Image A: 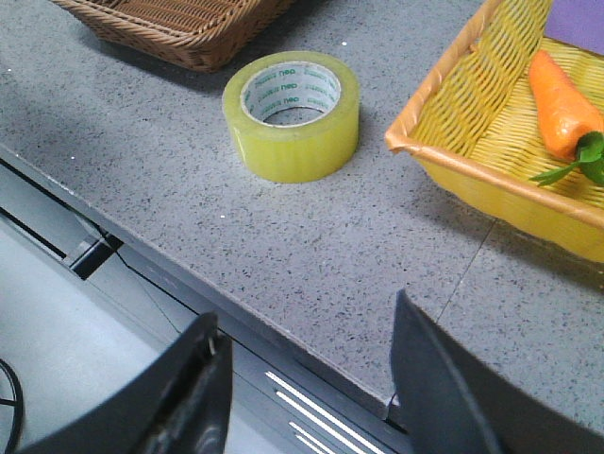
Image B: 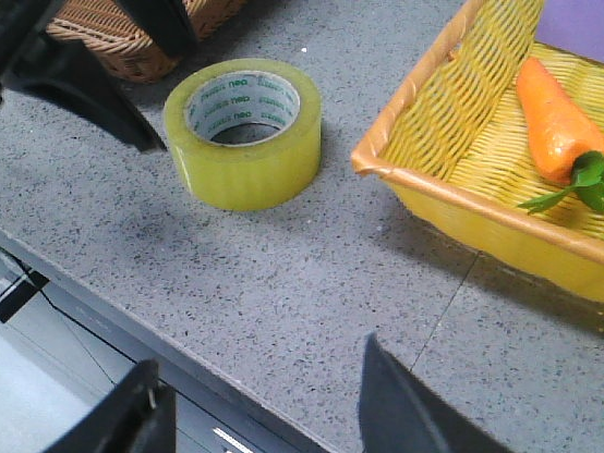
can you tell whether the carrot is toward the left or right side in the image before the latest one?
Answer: Right
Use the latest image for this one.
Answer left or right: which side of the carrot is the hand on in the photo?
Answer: Left
